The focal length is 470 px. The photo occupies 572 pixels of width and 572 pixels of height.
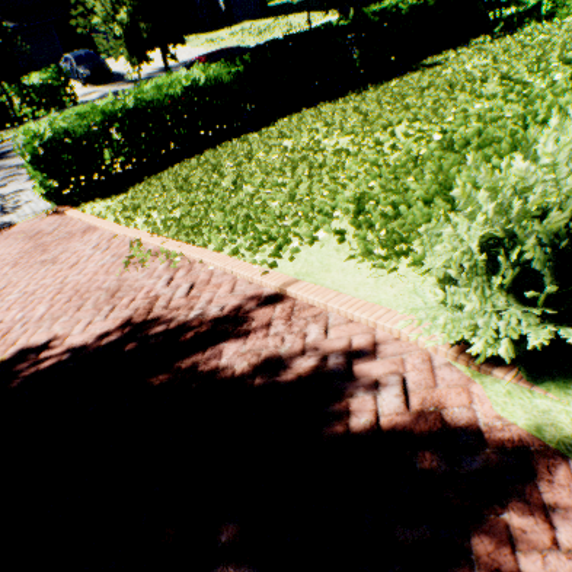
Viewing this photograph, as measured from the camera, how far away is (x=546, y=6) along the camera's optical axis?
1475 cm

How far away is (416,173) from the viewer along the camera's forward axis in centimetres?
500

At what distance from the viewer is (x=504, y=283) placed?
2.44m

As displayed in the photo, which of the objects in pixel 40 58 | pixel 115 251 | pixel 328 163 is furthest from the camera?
pixel 40 58

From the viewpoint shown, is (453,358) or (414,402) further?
(453,358)

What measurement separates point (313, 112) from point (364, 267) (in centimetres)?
900

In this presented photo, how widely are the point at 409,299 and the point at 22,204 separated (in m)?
11.0

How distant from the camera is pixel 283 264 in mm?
4750

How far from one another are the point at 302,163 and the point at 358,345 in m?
5.09

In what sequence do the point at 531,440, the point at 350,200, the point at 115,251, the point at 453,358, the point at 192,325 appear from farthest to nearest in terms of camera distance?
the point at 115,251 > the point at 350,200 > the point at 192,325 > the point at 453,358 > the point at 531,440

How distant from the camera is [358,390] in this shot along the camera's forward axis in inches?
116

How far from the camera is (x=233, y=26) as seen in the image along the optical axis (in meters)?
37.2

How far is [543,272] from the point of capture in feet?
7.86

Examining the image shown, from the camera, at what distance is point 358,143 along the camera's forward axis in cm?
818

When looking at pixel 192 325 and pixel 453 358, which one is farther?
pixel 192 325

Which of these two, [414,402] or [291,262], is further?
[291,262]

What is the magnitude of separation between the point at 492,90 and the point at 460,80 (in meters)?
2.26

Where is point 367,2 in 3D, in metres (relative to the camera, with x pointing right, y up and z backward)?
(4.48, 16.24, -29.07)

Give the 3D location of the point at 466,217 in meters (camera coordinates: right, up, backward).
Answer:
(0.87, 0.32, -2.45)

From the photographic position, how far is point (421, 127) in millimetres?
7753

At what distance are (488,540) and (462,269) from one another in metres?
1.31

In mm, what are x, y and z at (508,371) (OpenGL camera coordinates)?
(1241, -498, -2783)

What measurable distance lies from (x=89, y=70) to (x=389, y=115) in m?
24.5
